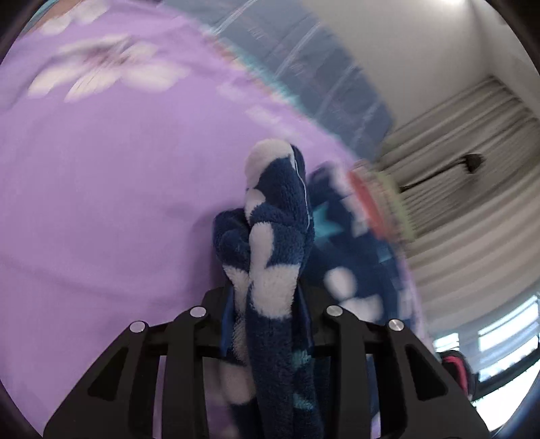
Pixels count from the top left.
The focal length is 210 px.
Question: What's the range from the camera to the point at (137,350)? Give it in centimetres. Roughly is fine.
Answer: 5 cm.

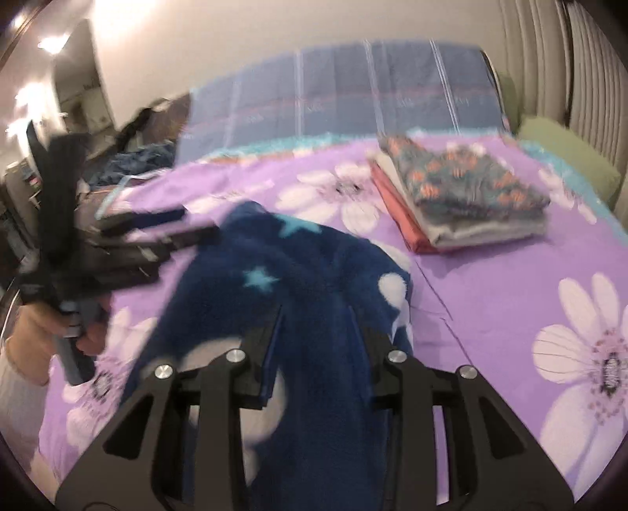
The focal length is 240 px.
Question: What's the range from the camera to the point at (471,307)? Give it in centimetres. Roughly is fine.
Answer: 19 cm.

